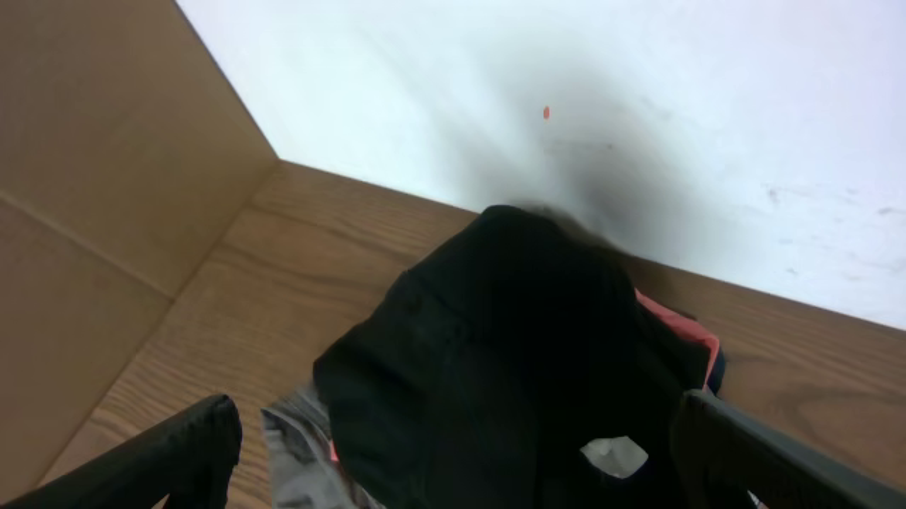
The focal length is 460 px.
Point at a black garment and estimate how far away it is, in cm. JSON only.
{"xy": [511, 361], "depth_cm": 28.6}
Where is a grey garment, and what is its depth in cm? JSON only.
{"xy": [313, 485], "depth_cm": 30.5}
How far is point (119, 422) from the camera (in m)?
0.45
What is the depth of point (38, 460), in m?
0.43
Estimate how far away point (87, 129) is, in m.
0.38
